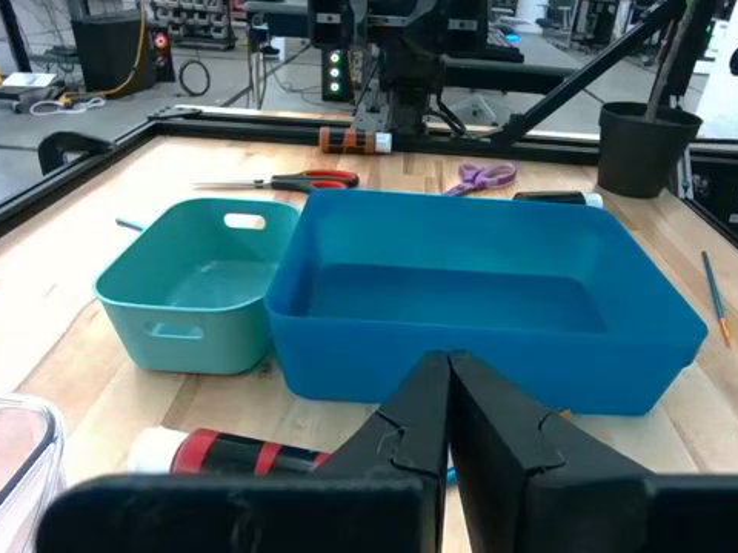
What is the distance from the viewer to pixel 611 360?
269 millimetres

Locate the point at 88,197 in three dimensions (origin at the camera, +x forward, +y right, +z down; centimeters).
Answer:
(55.0, -29.8, -8.4)

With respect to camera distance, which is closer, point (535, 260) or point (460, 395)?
point (460, 395)

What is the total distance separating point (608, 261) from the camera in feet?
1.29

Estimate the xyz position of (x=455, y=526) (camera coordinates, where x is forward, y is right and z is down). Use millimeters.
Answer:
(238, 43, 122)

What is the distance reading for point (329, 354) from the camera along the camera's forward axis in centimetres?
27.9

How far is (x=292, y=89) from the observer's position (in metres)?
4.51

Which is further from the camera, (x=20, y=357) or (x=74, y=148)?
(x=74, y=148)

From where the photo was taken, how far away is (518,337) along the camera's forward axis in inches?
10.32

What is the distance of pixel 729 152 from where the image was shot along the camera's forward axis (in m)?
0.73

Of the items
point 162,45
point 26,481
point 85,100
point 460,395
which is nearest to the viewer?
point 460,395

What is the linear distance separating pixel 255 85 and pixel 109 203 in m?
0.90

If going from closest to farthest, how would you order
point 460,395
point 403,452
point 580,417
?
point 403,452
point 460,395
point 580,417

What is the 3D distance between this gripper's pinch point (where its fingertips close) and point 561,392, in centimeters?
21.0

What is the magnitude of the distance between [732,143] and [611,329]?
0.65 meters

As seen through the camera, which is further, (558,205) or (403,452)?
(558,205)

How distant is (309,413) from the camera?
29.8cm

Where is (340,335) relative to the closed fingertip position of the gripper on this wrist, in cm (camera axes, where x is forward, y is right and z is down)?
(16.1, -3.2, 1.2)

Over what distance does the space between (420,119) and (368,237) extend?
34.8cm

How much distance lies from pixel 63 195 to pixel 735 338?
654 mm

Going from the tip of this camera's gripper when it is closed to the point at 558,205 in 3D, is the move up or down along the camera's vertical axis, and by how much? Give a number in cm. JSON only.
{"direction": "up", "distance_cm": 8.1}

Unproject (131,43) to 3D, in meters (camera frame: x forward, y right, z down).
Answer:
(4.287, -1.977, -1.948)

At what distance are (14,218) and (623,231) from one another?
544 millimetres

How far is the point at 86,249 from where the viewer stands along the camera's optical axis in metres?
0.46

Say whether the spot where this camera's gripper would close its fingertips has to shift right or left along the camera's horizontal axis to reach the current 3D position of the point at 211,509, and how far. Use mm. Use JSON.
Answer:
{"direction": "left", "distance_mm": 29}

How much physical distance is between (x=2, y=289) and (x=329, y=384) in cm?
28.4

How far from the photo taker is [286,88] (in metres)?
4.53
